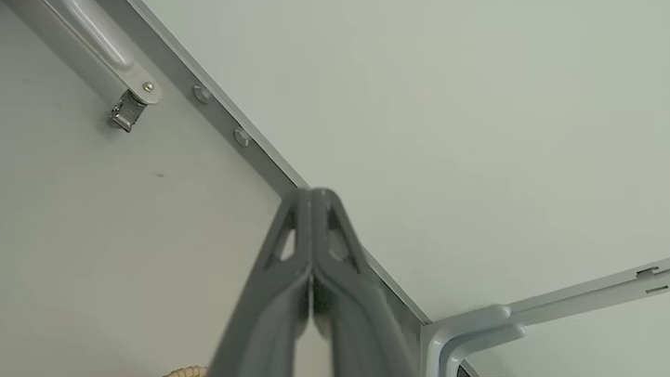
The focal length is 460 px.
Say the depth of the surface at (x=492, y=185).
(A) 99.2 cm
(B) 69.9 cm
B
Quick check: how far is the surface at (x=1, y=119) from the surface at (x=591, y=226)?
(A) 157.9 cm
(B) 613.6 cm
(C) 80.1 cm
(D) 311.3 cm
C
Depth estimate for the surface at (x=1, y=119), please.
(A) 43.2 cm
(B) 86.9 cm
A
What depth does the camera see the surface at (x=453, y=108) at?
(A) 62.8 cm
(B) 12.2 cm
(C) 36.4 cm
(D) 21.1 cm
A
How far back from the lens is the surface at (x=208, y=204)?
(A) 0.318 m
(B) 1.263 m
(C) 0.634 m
C
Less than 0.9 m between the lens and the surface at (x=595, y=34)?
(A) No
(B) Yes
B
